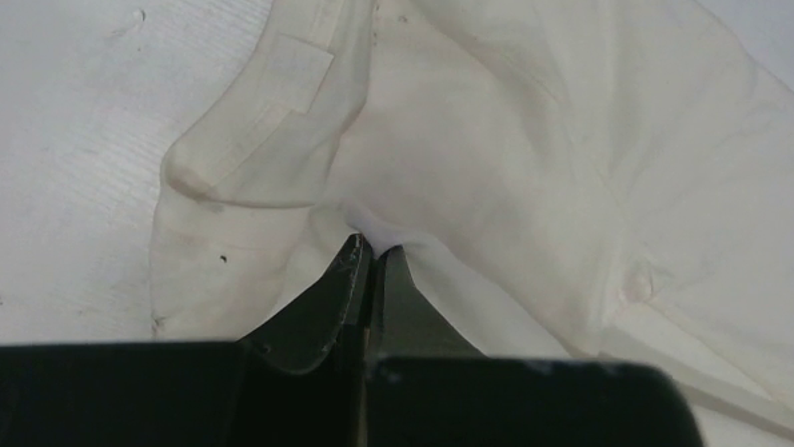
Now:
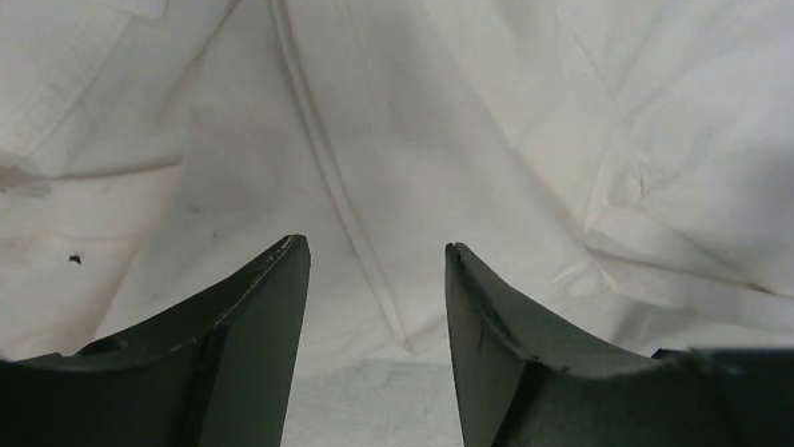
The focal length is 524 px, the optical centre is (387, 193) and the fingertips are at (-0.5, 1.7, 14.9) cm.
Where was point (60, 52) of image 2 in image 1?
[248, 127]
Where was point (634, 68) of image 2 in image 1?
[636, 184]
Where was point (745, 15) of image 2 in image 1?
[732, 156]
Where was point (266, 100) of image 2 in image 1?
[358, 176]
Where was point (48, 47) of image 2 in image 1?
[242, 123]
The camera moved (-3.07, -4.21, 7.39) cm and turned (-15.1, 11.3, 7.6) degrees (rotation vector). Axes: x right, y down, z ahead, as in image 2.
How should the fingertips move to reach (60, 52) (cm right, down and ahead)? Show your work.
In image 1: (248, 127)
Lens distortion: small
Without the rotation = (248, 127) rotated by (15.1, -11.3, -7.6) degrees = (96, -3)
Disparity in y = -3 − 52 = -55 px
Pixels from centre = -3 − 193 = -196 px
Depth = (focal length × move down − pixels from centre × move ahead) ÷ disparity = (524 × (-4.21) − (-196) × 7.39) ÷ (-55) = (-2206.04 − (-1448.44)) ÷ (-55) = -757.6 ÷ (-55) = 13.8 cm
Right of the camera = (x − centre x) × depth ÷ focal length = (60 − 387) × 13.8 ÷ 524 = -8.6 cm
Down from the camera = (y − centre y) × depth ÷ focal length = (52 − 193) × 13.8 ÷ 524 = -3.7 cm
From the fingertips = (right, down, depth) − fingertips = (-8.6, -3.7, 13.8) − (-0.5, 1.7, 14.9) = (-8.1, -5.4, -1.1) cm
Between the fingers? no
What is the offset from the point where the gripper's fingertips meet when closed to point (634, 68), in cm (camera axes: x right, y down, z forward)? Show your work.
In image 1: (636, 184)
Lens distortion: small
Without the rotation = (636, 184) rotated by (15.1, -11.3, -7.6) degrees = (515, 22)
Disparity in x = 515 − 634 = -119 px
Pixels from centre = 515 − 387 = 128 px
Depth = (focal length × move right − pixels from centre × move ahead) ÷ disparity = (524 × (-3.07) − 128 × 7.39) ÷ (-119) = (-1608.68 − 945.92) ÷ (-119) = -2554.6 ÷ (-119) = 21.5 cm
Right of the camera ≈ 10.3 cm
Down from the camera ≈ -5.2 cm
From the fingertips = (right, down, depth) − fingertips = (10.3, -5.2, 21.5) − (-0.5, 1.7, 14.9) = (10.8, -6.9, 6.6) cm
Between the fingers? no
